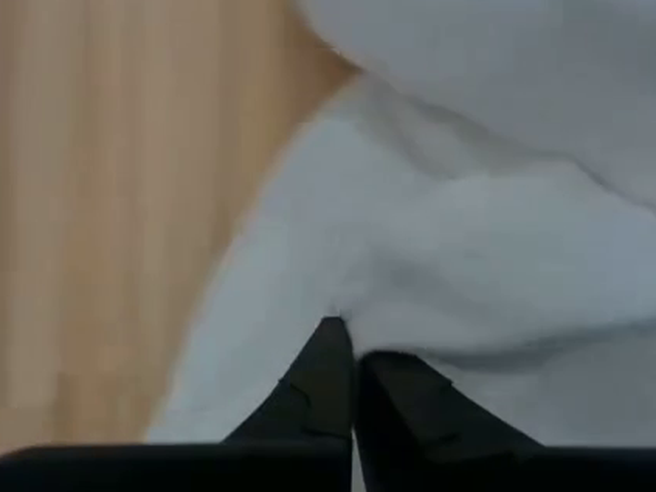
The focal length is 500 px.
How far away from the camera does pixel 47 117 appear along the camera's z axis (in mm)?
198

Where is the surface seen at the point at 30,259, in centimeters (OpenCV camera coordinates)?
(-11.7, 0.6, 19.4)

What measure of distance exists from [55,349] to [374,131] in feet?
0.476

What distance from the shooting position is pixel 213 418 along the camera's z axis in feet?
0.559

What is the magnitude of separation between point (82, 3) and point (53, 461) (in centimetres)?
21.5

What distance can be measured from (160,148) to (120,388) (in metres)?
0.091

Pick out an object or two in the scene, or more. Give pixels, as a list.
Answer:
- white T-shirt (362, 301)

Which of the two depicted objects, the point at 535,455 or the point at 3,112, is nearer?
the point at 535,455

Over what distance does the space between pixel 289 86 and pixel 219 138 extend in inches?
1.24

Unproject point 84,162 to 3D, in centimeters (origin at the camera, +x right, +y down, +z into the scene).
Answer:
(-9.5, -3.3, 19.3)

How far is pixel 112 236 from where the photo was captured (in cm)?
18.8

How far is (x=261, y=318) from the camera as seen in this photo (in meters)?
0.171

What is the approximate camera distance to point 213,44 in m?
0.187

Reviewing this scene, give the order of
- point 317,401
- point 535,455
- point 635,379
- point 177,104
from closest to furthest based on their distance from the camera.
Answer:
point 535,455 → point 317,401 → point 635,379 → point 177,104

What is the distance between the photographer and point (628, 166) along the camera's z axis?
15.2 centimetres

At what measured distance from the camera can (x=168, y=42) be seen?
0.191m

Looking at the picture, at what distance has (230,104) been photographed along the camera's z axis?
0.184 m

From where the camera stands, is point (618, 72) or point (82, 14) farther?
point (82, 14)
